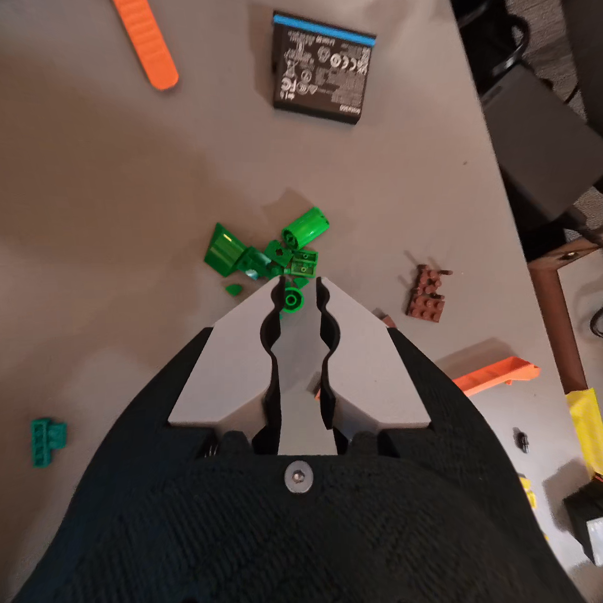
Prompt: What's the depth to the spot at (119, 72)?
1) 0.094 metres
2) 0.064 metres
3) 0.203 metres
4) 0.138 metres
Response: 4) 0.138 metres

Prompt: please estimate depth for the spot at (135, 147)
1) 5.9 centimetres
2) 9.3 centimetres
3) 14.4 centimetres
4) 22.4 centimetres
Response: 3) 14.4 centimetres

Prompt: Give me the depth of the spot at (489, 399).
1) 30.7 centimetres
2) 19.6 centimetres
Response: 2) 19.6 centimetres

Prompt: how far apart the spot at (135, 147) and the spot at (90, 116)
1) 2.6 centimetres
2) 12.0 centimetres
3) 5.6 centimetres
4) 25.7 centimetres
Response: 1) 2.6 centimetres

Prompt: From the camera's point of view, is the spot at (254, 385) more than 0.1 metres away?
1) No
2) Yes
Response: 1) No

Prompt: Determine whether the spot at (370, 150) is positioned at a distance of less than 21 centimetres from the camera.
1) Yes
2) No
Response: 1) Yes

